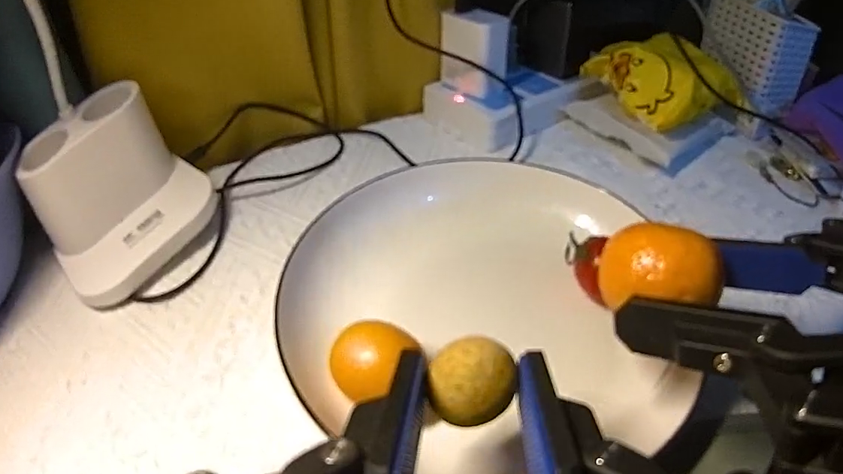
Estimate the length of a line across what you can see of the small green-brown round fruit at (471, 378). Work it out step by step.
Real size ~ 2.4 cm
Edges: (470, 336), (474, 426)
Apparent size = sqrt((474 - 470)**2 + (426 - 336)**2) = 90 px
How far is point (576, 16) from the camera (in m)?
0.310
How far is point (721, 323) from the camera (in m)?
0.108
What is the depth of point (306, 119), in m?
0.311
